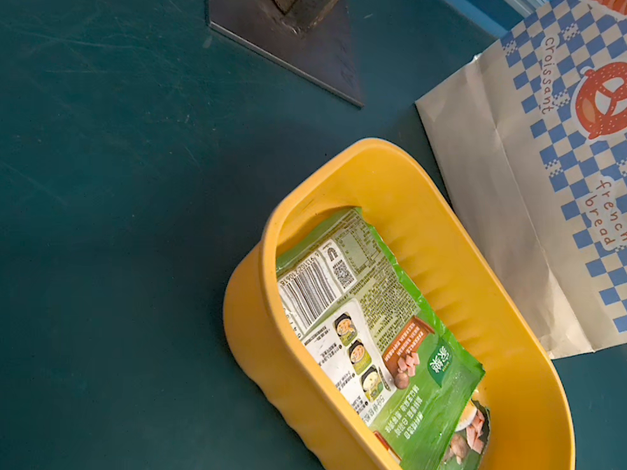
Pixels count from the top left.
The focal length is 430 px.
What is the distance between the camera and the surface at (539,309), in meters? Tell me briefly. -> The surface at (539,309) is at a depth of 0.334 meters.
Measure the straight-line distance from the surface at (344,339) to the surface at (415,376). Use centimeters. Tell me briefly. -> From the surface at (344,339) to the surface at (415,376) it is 5.9 centimeters.
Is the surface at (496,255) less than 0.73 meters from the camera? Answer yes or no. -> yes
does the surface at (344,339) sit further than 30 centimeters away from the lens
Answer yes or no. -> no
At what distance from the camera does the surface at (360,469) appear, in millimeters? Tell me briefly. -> The surface at (360,469) lies at roughly 187 millimeters from the camera.
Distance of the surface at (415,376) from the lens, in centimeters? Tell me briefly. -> Looking through the camera, the surface at (415,376) is about 26.0 centimeters away.
